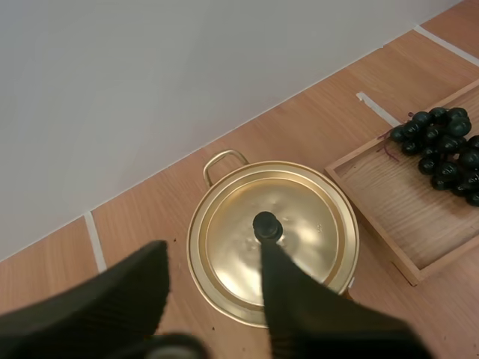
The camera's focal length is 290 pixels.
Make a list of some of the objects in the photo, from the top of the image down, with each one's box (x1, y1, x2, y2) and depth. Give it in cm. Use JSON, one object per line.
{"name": "wooden tray", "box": [326, 81, 479, 285], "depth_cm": 32.4}
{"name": "dark grape bunch", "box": [390, 108, 479, 206], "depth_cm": 32.0}
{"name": "gold pot lid", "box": [188, 150, 359, 327], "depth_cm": 29.2}

